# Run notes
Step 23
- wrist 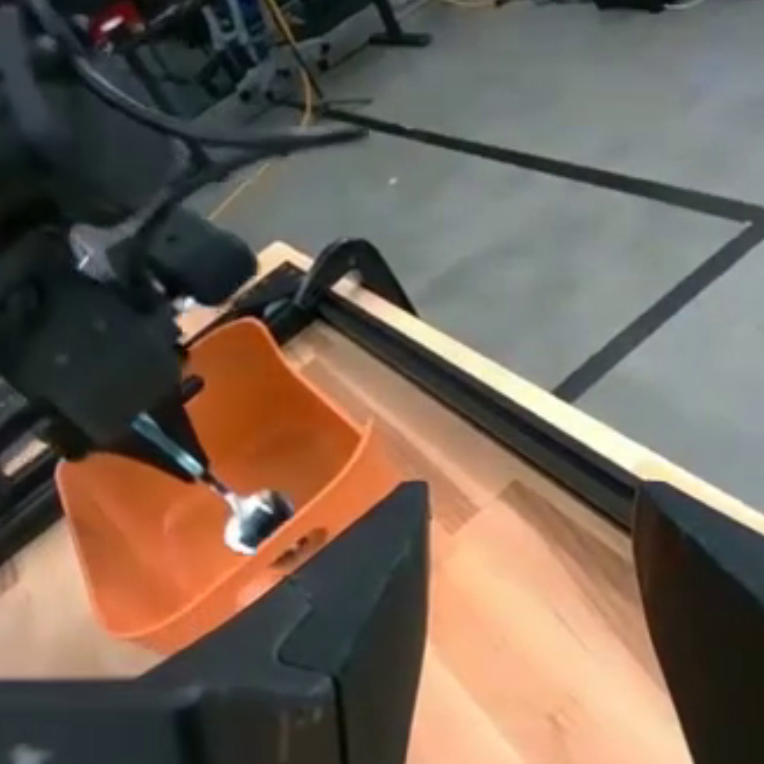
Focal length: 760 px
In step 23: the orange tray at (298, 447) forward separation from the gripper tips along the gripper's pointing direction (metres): 0.343
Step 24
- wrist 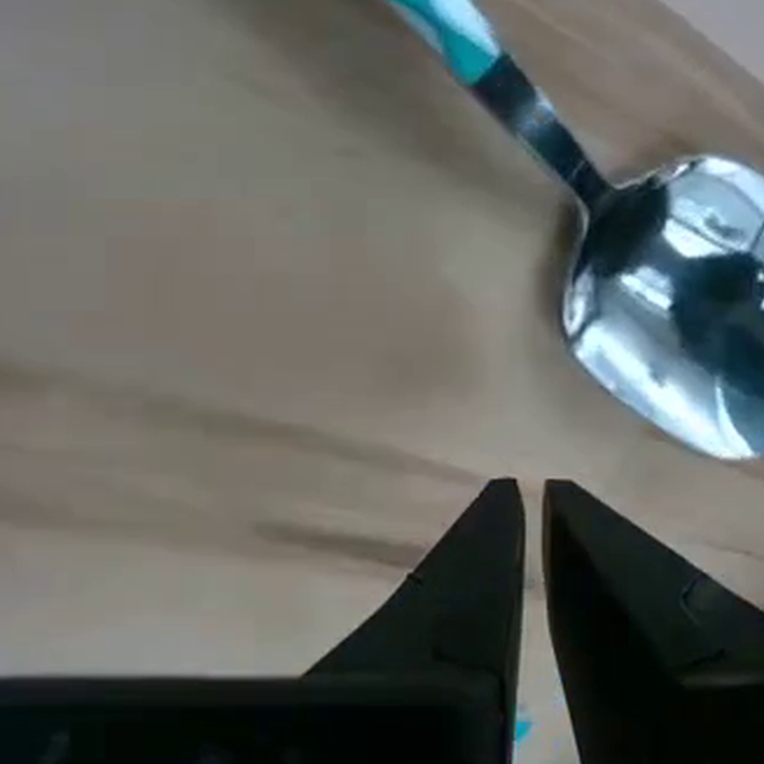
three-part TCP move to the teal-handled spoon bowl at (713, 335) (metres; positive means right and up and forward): +0.025, +0.023, +0.013
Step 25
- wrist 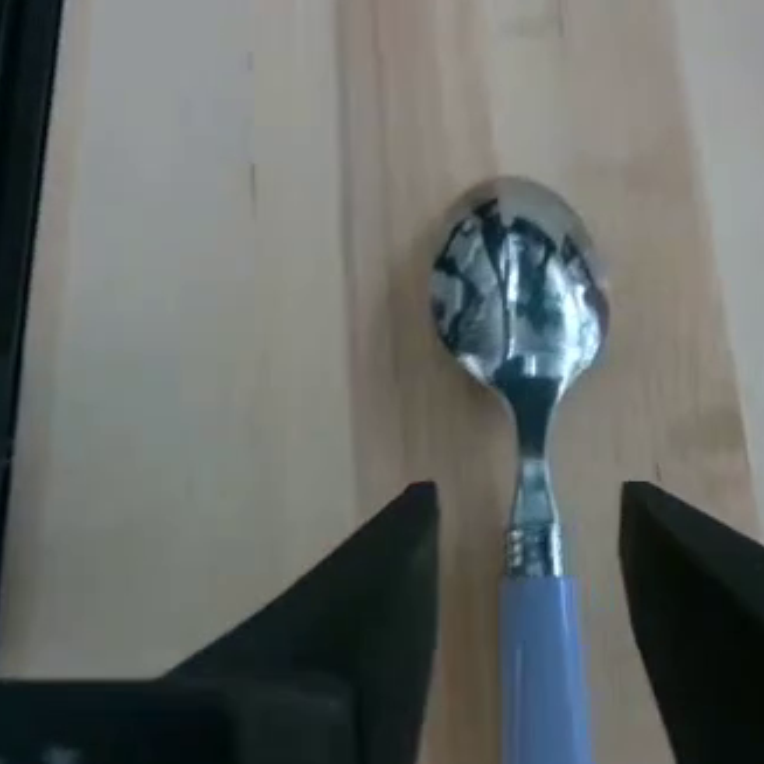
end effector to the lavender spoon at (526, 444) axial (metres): 0.021
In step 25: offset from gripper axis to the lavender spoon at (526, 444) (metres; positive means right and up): -0.002, +0.002
